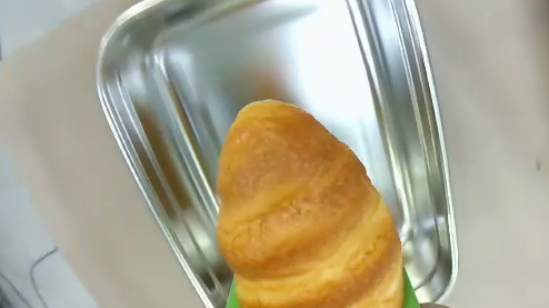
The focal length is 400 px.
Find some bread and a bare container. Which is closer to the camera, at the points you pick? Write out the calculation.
Bread: pixel (307, 237), depth: about 9.8 cm
Bare container: pixel (173, 70), depth: about 19.4 cm
Compare the depths: 9.8 < 19.4
Answer: bread
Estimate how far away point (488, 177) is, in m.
0.23
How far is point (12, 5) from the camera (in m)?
0.93
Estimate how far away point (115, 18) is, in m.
0.18
